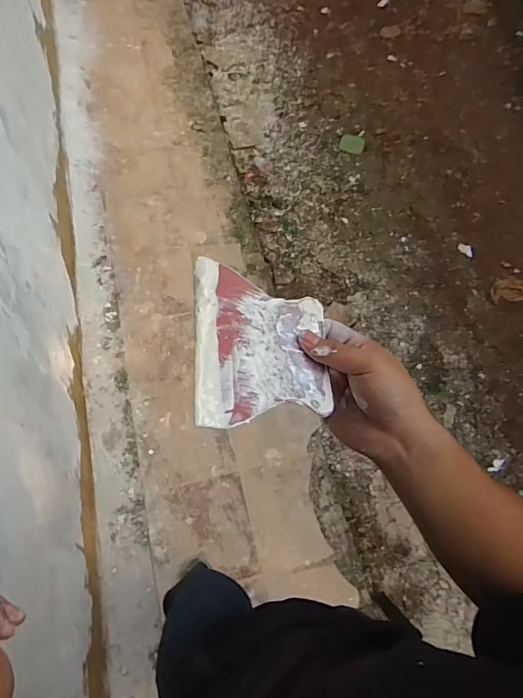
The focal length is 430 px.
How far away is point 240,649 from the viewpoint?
48.8 cm

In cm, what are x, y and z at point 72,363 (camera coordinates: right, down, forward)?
(-59.1, 4.6, 135.2)

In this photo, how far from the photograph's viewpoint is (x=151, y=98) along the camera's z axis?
212.7 centimetres

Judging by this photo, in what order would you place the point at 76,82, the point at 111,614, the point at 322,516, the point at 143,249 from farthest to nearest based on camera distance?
the point at 76,82 > the point at 143,249 > the point at 322,516 > the point at 111,614

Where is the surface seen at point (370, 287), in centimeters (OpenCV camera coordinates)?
(47.1, -26.5, 186.7)

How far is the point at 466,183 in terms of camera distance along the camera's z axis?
85.55 inches

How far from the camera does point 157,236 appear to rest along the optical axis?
1.746 metres

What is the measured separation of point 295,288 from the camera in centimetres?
183.4

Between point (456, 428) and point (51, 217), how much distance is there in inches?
64.11

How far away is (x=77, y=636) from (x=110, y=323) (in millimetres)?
958

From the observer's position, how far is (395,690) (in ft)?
1.000

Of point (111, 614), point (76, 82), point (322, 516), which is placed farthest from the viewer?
point (76, 82)

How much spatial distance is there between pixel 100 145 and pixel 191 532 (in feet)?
5.533

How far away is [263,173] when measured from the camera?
6.995 feet

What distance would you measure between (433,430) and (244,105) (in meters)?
2.441

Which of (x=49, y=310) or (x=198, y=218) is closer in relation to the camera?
(x=49, y=310)

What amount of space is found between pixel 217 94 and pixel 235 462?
1988 millimetres

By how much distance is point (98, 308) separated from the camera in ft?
5.193

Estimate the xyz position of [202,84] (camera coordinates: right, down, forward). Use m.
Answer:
(-0.310, -1.386, 2.267)

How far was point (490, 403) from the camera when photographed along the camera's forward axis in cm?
168.6

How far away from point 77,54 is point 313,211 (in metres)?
1.436

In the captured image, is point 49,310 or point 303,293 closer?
point 49,310
